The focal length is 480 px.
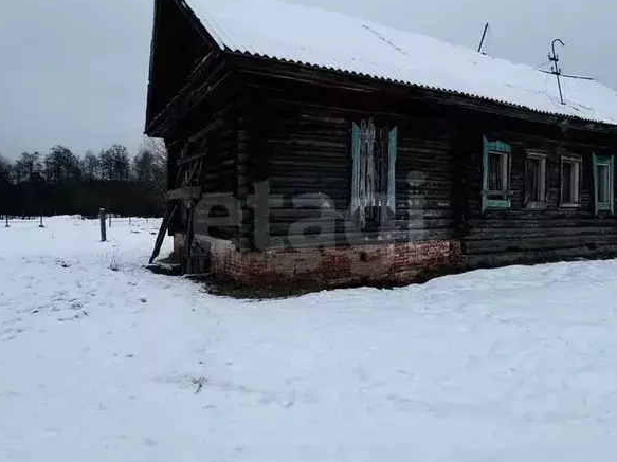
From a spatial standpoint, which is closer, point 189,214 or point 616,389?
point 616,389

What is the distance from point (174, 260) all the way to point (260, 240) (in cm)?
465

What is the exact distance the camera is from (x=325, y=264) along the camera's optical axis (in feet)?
28.8

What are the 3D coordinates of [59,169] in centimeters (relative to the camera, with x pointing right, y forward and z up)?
(-3682, 7059, 909)

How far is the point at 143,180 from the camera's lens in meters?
56.8

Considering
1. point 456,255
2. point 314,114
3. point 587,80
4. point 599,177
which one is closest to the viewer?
point 314,114

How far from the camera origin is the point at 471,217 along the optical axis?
1063 centimetres

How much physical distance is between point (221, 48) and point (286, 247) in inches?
135

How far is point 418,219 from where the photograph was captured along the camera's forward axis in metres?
9.96

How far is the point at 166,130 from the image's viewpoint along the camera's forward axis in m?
13.2

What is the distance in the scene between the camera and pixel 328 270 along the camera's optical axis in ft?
29.0

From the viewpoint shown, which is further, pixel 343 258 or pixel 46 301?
pixel 343 258

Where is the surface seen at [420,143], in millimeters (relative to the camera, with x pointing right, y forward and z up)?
(2326, 9878, 1825)

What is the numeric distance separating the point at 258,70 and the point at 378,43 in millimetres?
4915

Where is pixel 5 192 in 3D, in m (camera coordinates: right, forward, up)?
(-35.09, 55.35, 4.42)

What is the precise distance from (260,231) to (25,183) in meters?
61.8

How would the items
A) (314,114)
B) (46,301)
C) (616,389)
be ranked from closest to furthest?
(616,389) < (46,301) < (314,114)

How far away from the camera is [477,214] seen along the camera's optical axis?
35.2 feet

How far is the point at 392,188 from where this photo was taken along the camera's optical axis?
371 inches

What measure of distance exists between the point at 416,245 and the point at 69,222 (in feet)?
95.3

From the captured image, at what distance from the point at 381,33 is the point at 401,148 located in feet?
15.6

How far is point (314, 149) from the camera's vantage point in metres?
8.69

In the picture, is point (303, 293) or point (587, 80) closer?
point (303, 293)
